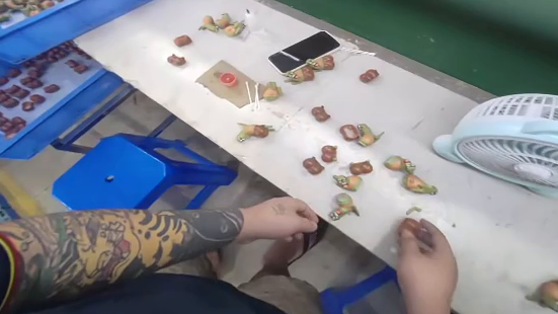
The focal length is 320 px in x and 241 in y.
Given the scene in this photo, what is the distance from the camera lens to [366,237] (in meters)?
0.591

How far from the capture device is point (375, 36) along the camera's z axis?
0.646m

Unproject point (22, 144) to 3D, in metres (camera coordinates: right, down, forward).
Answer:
(-0.720, -0.053, 0.942)

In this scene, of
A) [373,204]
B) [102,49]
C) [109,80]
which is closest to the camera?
[373,204]

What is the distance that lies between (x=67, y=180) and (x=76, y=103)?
0.315 metres

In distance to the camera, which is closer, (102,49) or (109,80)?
(102,49)

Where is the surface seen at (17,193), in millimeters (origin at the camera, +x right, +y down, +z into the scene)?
(-1254, 210, 1702)

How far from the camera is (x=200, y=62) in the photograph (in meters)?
0.692

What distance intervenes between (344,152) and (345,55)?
0.269 metres

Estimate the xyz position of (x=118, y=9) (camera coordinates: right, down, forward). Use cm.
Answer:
(-42.5, -50.0, 73.5)

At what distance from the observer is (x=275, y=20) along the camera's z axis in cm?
67.4

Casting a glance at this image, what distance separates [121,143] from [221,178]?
0.466 m

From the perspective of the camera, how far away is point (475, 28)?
0.592 metres

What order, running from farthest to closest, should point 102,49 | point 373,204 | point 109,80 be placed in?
point 109,80, point 102,49, point 373,204

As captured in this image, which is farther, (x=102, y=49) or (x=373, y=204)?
(x=102, y=49)

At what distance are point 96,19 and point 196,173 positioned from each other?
2.830 ft

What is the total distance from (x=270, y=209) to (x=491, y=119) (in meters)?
0.348

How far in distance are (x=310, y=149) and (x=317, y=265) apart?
88.3cm

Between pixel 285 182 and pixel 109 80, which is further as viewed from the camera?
pixel 109 80

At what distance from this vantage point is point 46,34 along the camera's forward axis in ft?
2.357

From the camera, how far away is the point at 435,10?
602 millimetres

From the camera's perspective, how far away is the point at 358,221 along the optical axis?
1.962ft

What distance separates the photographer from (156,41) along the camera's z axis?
28.22 inches
